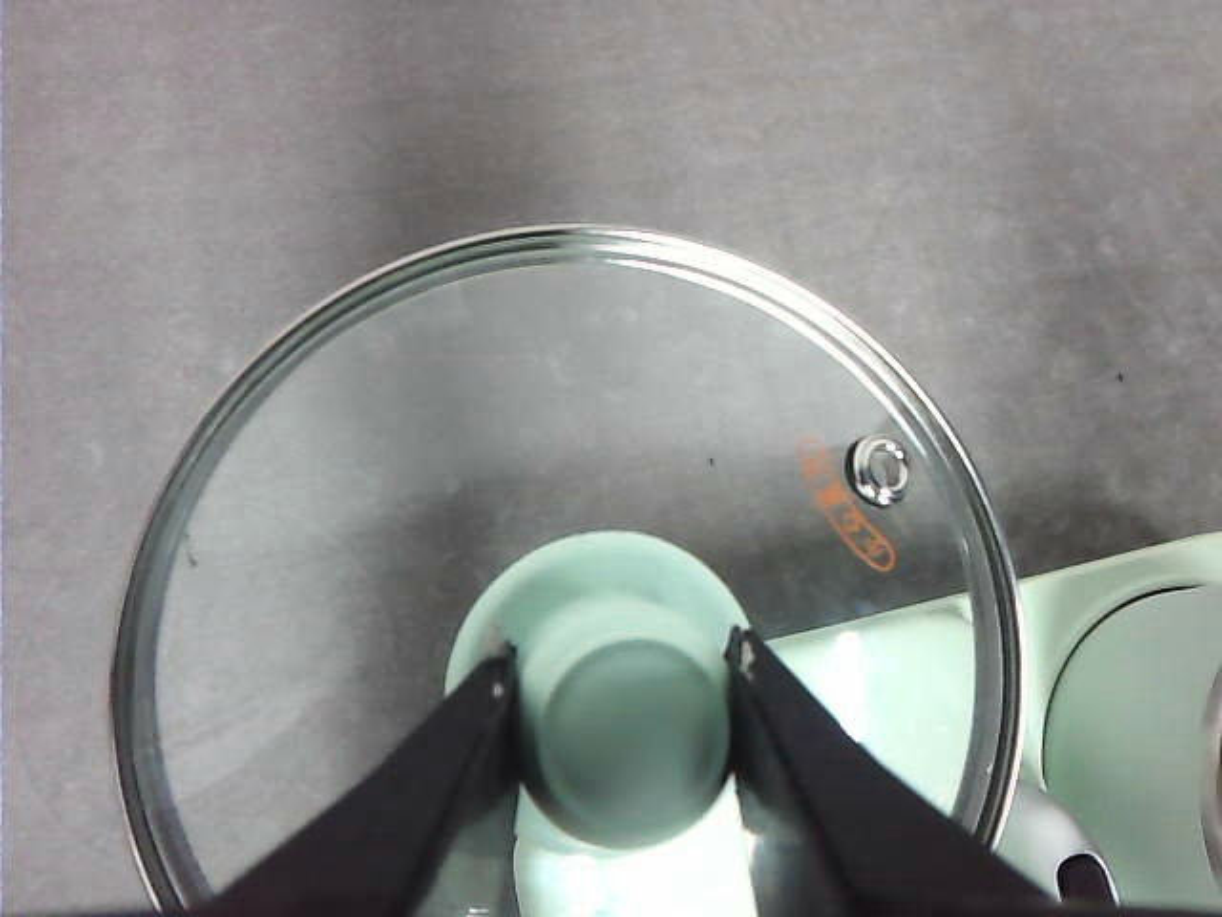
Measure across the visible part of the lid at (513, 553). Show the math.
Physical size ≈ 14.9 cm
Edge pixels: (130, 584), (990, 516)
Size in pixels = √((990 − 130)² + (584 − 516)²) = 863 px
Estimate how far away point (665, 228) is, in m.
0.433
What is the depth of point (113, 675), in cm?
14.2
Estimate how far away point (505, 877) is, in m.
0.127
